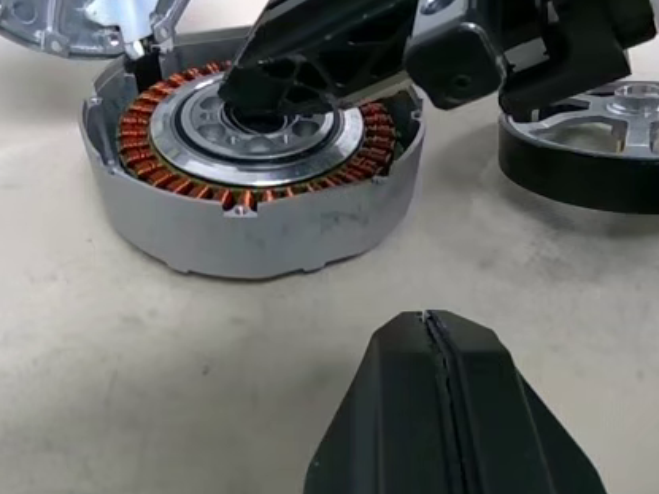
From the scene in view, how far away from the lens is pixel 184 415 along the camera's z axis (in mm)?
135

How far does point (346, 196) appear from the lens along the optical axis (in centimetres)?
15.2

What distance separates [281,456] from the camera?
12.8 cm

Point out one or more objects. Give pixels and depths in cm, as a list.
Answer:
- spoked rotor [648, 140]: 17.3 cm

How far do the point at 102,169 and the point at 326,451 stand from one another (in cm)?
10.9

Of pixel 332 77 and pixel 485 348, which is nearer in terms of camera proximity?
pixel 485 348

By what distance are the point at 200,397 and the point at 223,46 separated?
0.391 feet

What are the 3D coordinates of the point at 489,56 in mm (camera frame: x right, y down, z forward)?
(26, -31, 102)

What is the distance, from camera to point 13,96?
23.0 centimetres

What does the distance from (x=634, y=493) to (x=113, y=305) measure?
0.127m

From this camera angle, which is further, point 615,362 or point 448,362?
point 615,362

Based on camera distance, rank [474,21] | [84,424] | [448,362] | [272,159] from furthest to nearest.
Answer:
[272,159] > [84,424] > [474,21] > [448,362]

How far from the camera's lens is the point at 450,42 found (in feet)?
0.335

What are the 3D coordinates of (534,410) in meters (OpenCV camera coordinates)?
(0.023, 0.019, 0.069)

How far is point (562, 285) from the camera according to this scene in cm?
16.7

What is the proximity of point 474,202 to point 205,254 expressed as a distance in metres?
0.085

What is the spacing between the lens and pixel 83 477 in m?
0.124

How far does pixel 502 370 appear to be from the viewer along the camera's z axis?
0.237 ft
